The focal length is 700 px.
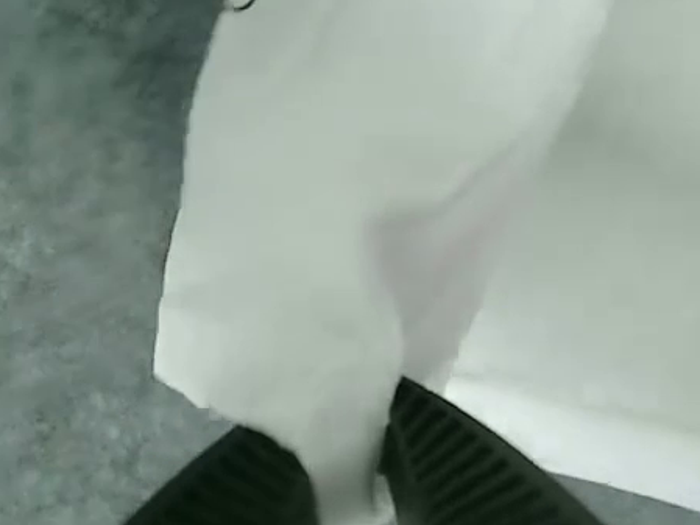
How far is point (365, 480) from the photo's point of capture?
0.13 meters

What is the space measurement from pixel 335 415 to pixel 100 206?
0.09m

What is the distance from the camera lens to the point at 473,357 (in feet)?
0.55

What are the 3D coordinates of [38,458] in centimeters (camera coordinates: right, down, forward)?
(-8.6, 5.5, 20.5)

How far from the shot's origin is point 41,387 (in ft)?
0.64

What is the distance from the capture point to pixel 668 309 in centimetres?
15.1

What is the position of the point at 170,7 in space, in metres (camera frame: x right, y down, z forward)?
(-0.039, -0.055, 0.156)

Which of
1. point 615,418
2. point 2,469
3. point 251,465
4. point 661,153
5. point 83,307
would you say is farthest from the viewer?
point 2,469

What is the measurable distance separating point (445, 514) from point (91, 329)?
11.8 cm

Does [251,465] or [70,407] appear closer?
[251,465]

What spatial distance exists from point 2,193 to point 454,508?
0.14 metres

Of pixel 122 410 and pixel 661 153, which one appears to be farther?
pixel 122 410

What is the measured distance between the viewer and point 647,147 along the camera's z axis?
0.472ft

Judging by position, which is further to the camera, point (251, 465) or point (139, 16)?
point (139, 16)

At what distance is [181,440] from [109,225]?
6.0cm

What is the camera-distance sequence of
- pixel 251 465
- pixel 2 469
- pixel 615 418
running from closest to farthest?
1. pixel 251 465
2. pixel 615 418
3. pixel 2 469

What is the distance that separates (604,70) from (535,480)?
3.45 inches

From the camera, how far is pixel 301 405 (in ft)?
0.41

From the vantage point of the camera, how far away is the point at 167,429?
192 millimetres

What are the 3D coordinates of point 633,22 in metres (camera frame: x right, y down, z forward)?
(0.058, -0.049, 0.140)

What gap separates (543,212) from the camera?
155 mm

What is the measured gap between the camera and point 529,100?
14.9cm

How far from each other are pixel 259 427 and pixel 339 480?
0.65 inches
